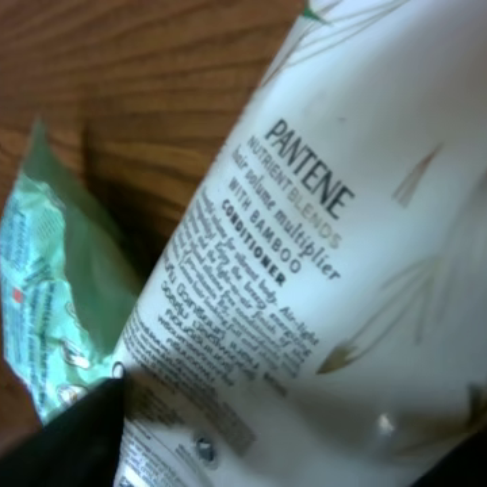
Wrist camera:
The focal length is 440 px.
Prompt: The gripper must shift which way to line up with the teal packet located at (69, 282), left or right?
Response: Left, that's it.

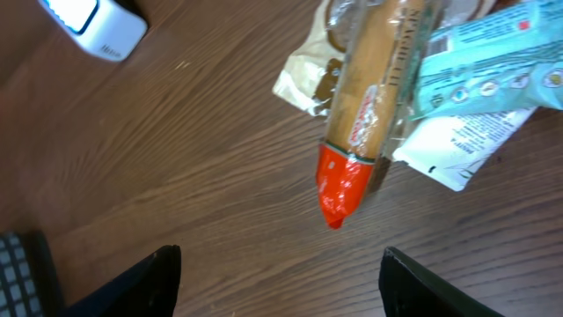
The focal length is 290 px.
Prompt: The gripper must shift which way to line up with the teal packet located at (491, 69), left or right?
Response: Right, that's it.

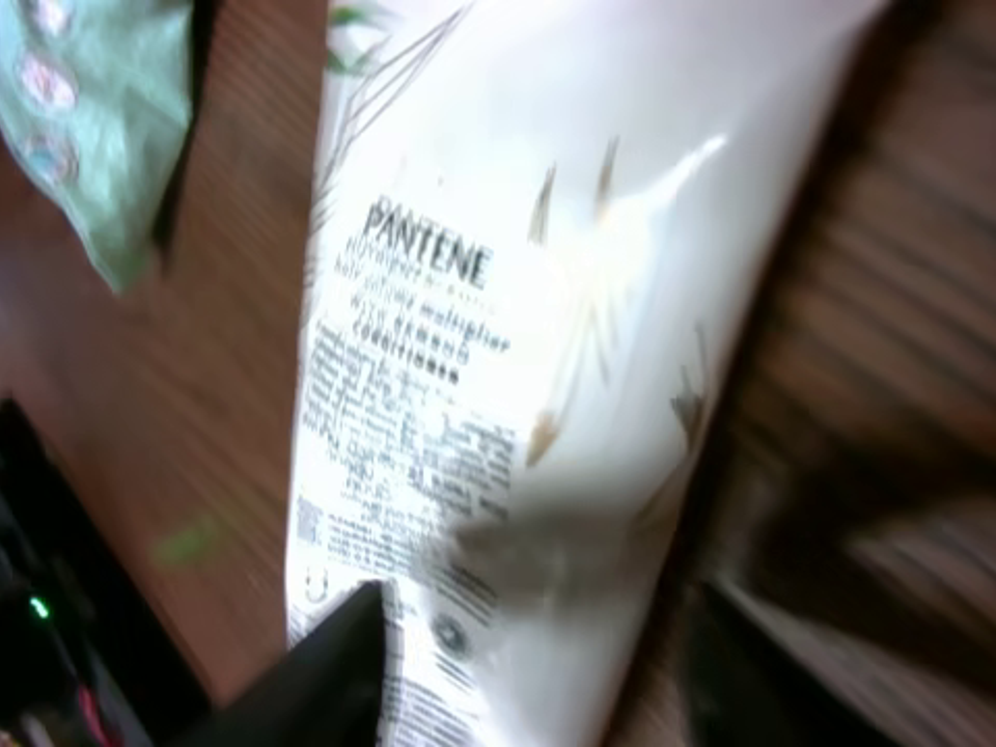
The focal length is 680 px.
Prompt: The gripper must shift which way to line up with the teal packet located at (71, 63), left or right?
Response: Left, that's it.

